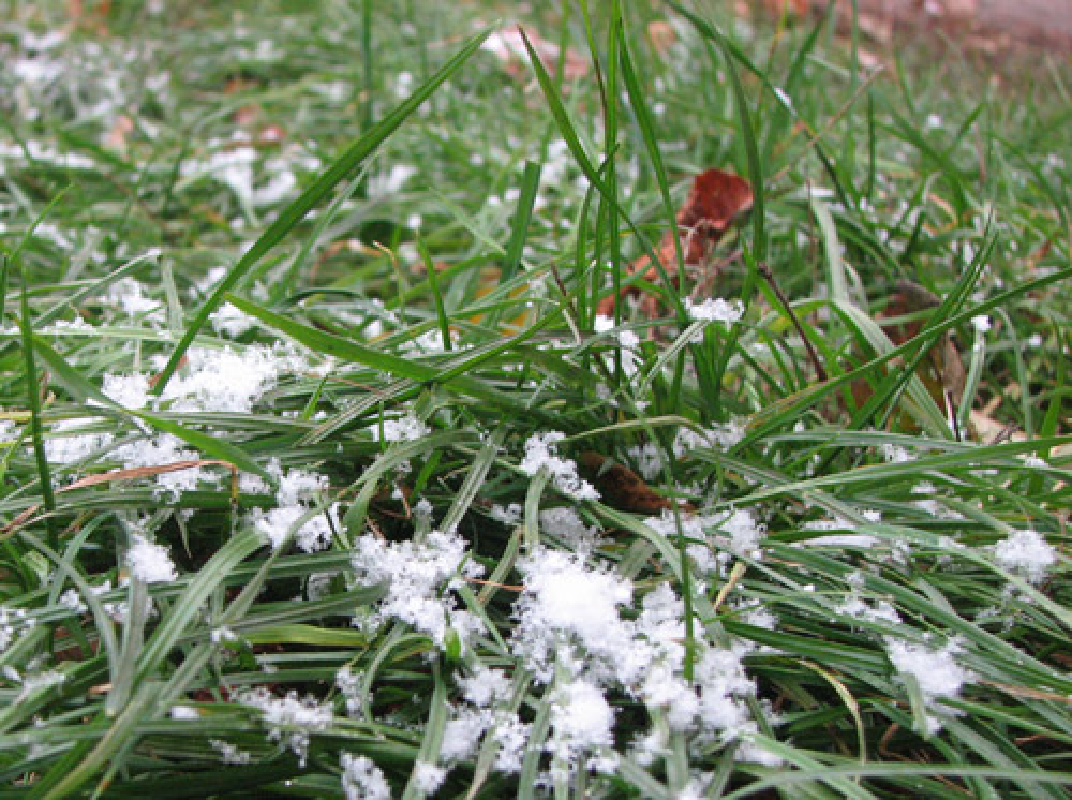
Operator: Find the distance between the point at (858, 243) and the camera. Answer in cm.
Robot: 34.2 centimeters
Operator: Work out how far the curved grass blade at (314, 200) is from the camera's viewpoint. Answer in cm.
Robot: 21.4 centimeters
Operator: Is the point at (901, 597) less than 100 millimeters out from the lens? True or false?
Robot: False
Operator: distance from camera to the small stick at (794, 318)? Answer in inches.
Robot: 10.0 inches
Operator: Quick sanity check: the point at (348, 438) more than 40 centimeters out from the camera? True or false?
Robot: False
